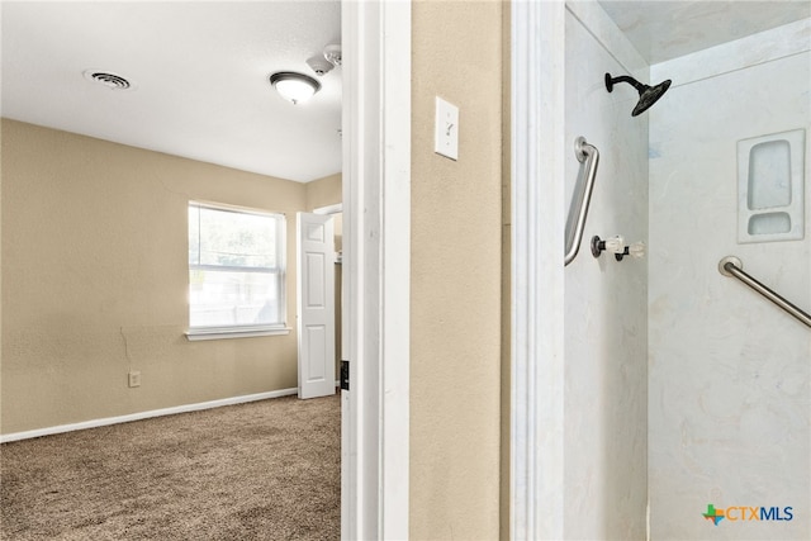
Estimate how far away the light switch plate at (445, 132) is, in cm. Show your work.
Opposite edges: (446, 100), (445, 157)
Physical span: about 11.5 cm
Apparent span = sqrt((446 - 445)^2 + (157 - 100)^2) = 57 px
Focal length: about 460 px
Depth = focal length * physical span / apparent span = 460 * 11.5 / 57 = 92.8 cm
